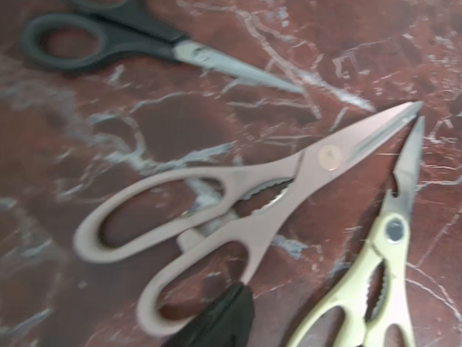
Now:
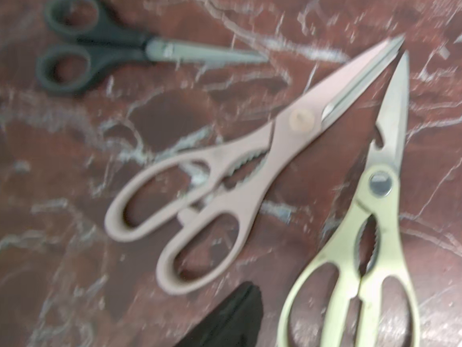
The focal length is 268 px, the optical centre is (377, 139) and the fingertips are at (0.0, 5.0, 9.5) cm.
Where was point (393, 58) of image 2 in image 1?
[411, 118]
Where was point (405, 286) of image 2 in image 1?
[405, 335]
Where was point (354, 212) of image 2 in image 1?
[368, 256]
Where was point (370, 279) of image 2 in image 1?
[376, 327]
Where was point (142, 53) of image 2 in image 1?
[170, 50]
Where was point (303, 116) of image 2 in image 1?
[333, 153]
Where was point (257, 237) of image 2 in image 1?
[263, 272]
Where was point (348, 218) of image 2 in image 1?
[362, 261]
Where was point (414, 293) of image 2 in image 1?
[414, 343]
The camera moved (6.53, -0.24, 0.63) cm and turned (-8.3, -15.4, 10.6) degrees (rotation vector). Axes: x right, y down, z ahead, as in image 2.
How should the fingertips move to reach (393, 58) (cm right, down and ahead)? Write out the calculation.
In image 1: (411, 118)
Lens distortion: small
Corrected for the turn = (411, 118) rotated by (8.3, 15.4, -10.6) degrees = (481, 61)
Disparity in x = 481 − 393 = 88 px
Pixels from centre = 481 − 377 = 104 px
Depth = (focal length × move right − pixels from centre × move ahead) ÷ disparity = (268 × 6.53 − 104 × 0.63) ÷ 88 = (1750.04 − 65.52) ÷ 88 = 1684.52 ÷ 88 = 19.1 cm
Right of the camera ≈ 1.1 cm
Down from the camera ≈ -5.4 cm
Offset = (right, down, depth) − fingertips = (1.1, -5.4, 19.1) − (0.0, 5.0, 9.5) = (1.1, -10.4, 9.6) cm
Between the fingers? no
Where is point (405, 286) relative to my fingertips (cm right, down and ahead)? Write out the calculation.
In image 1: (405, 335)
Lens distortion: small
Corrected for the turn = (405, 335) rotated by (8.3, 15.4, -10.6) degrees = (508, 279)
Disparity in x = 508 − 405 = 103 px
Pixels from centre = 508 − 377 = 131 px
Depth = (focal length × move right − pixels from centre × move ahead) ÷ disparity = (268 × 6.53 − 131 × 0.63) ÷ 103 = (1750.04 − 82.53) ÷ 103 = 1667.51 ÷ 103 = 16.2 cm
Right of the camera ≈ 1.7 cm
Down from the camera ≈ 8.3 cm
Offset = (right, down, depth) − fingertips = (1.7, 8.3, 16.2) − (0.0, 5.0, 9.5) = (1.7, 3.3, 6.7) cm
Between the fingers? no
